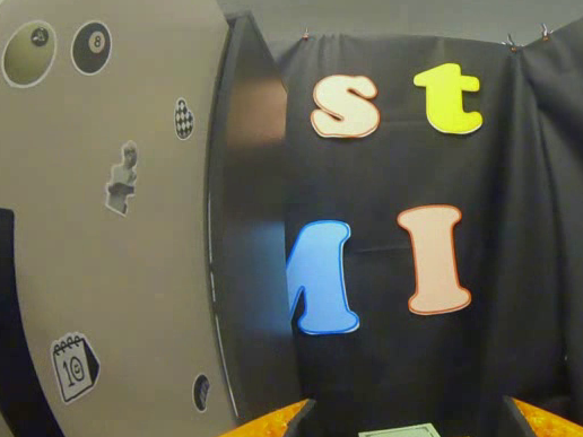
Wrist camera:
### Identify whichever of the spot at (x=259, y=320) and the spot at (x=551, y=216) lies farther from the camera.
The spot at (x=551, y=216).

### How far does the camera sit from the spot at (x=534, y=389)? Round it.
63 centimeters.

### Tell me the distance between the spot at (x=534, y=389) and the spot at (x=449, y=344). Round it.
26 centimeters.

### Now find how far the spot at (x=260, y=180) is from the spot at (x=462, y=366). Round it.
69 centimeters.

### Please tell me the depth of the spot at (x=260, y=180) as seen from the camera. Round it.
56 centimeters.

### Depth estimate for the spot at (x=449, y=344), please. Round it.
76 centimeters.

